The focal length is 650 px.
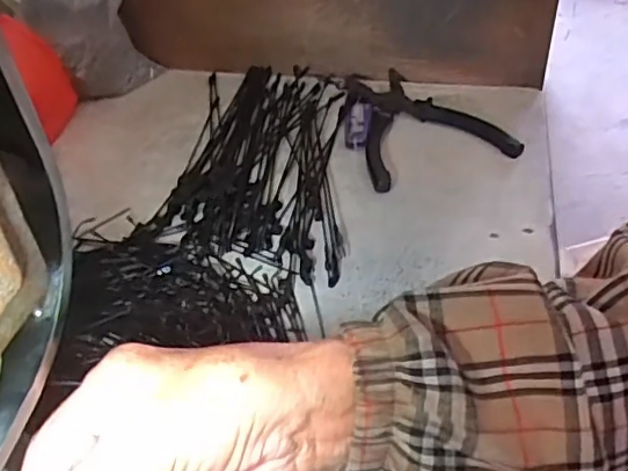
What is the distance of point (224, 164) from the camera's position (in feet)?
1.719

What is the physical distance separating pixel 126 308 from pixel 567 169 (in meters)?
1.662

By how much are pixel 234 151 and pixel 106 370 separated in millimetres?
312

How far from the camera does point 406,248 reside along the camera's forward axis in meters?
0.449

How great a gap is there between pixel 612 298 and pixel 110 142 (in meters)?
0.444

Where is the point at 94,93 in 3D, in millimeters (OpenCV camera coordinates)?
(-212, -137, 626)

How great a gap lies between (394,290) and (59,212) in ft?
0.747

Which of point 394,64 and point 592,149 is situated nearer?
point 394,64

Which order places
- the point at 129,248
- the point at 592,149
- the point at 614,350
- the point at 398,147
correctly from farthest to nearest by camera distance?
the point at 592,149
the point at 398,147
the point at 129,248
the point at 614,350

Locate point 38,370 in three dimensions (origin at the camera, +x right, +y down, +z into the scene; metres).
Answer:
(-0.106, 0.052, 0.251)

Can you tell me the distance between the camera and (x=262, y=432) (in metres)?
0.241

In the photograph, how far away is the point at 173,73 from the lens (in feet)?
2.213

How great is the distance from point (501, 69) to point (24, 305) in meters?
0.522

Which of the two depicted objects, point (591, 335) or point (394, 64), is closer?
point (591, 335)

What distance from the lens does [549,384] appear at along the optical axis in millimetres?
255

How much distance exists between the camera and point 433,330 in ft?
0.870

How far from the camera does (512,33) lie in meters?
0.600

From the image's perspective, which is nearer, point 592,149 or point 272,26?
point 272,26

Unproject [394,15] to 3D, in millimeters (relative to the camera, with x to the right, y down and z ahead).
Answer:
(76, -208, 615)

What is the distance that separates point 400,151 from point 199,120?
18.9 cm

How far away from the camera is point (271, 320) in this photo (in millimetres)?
395

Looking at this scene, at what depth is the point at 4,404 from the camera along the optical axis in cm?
24.3

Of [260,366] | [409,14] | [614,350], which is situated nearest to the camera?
[260,366]
